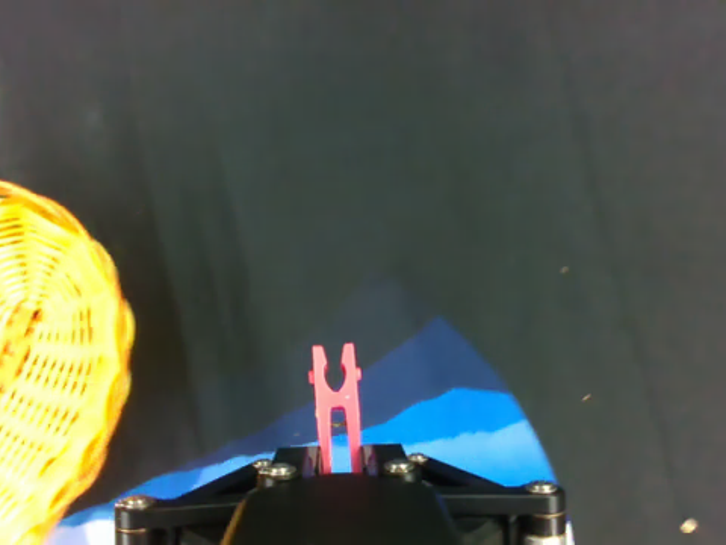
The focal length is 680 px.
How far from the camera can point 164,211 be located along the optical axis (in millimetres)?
345

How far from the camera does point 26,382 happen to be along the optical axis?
1.098ft

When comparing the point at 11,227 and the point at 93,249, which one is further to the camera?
the point at 11,227

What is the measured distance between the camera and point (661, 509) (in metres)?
0.322

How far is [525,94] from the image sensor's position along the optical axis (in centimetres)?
33.9

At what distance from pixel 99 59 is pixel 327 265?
160 millimetres

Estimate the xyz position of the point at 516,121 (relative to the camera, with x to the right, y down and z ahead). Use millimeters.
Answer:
(75, -74, 338)

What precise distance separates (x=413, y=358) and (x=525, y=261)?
2.82 inches

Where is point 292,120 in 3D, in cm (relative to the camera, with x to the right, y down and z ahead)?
(-3.5, -7.6, 34.4)

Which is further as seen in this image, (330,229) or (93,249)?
(330,229)

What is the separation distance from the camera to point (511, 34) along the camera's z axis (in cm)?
34.1

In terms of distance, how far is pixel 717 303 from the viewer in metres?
0.327

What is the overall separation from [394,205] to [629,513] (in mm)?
183

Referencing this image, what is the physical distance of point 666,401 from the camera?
12.80 inches

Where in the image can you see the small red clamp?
(335, 397)

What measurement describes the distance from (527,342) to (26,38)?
0.981 ft

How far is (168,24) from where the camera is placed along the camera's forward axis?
35.1 centimetres
